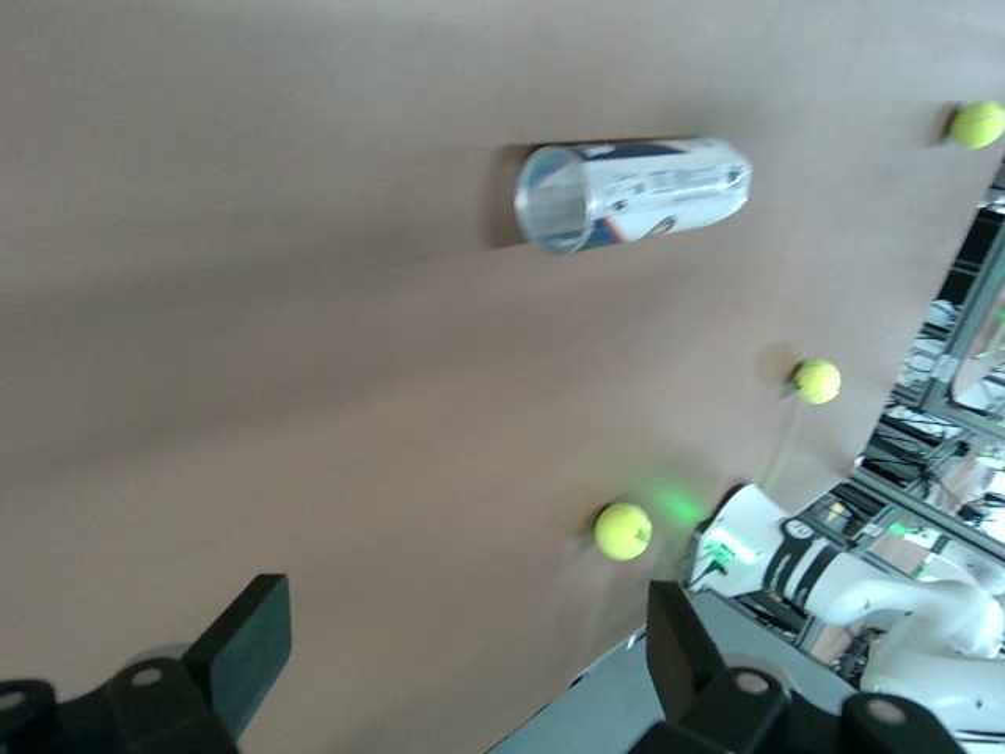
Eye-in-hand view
Along the camera's viewing axis, the can @ (632,193) is 42.5cm out.
The physical width of the can @ (632,193) comes out to 7.0cm.
